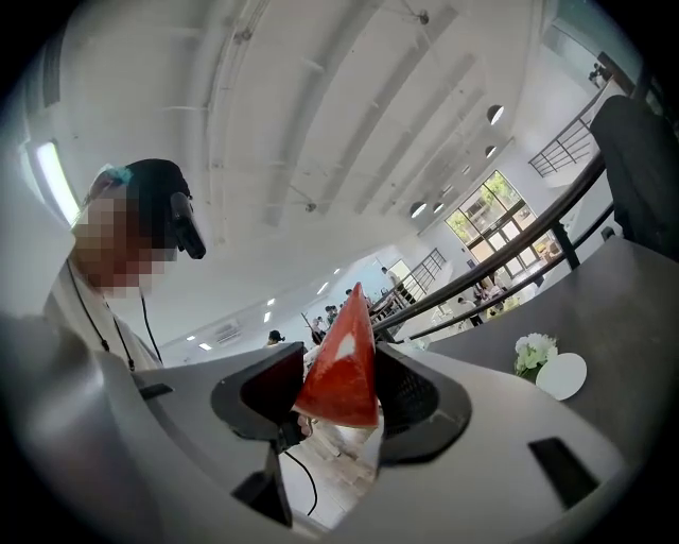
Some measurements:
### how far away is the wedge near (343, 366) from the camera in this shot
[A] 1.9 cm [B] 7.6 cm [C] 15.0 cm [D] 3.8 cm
[B]

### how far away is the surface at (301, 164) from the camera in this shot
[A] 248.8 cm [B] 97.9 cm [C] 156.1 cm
[A]

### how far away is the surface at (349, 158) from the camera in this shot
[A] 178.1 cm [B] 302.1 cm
[B]

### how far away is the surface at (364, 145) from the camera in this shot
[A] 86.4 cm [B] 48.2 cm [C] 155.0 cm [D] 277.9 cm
[D]

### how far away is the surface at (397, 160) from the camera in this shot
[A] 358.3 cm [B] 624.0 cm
[A]

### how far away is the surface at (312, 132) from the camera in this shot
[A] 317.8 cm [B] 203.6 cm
[B]

